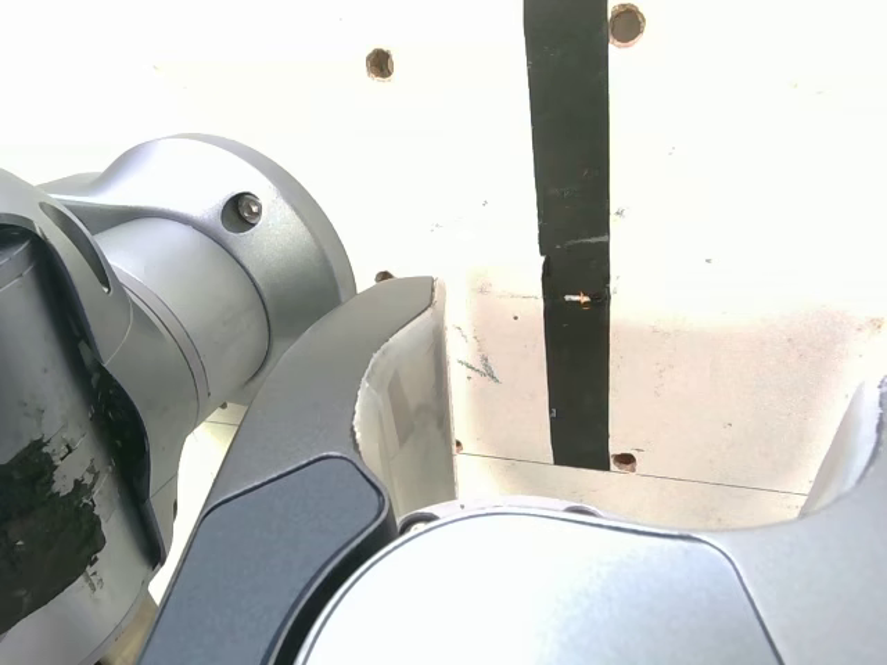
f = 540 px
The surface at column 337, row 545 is 0.117 metres above the table.
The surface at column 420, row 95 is 0.000 metres above the table.
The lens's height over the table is 0.153 metres.
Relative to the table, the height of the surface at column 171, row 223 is 0.026 metres.
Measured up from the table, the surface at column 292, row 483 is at 0.110 metres.
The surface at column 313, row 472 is 0.108 metres above the table.
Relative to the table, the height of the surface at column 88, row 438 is 0.090 metres.
